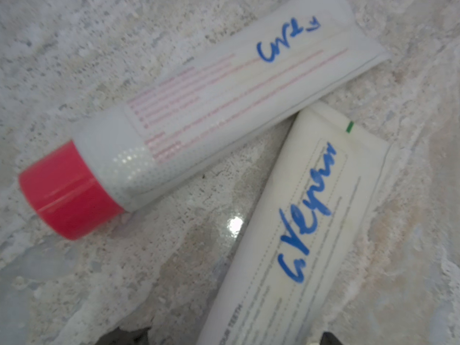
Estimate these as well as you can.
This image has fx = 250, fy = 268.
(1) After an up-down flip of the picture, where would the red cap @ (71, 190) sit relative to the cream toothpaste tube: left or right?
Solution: Left.
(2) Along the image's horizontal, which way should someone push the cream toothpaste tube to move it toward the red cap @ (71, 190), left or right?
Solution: Left.
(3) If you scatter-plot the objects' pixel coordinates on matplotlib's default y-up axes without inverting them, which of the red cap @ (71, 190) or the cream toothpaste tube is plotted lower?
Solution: The red cap.
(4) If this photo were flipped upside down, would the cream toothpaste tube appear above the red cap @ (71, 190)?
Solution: Yes.
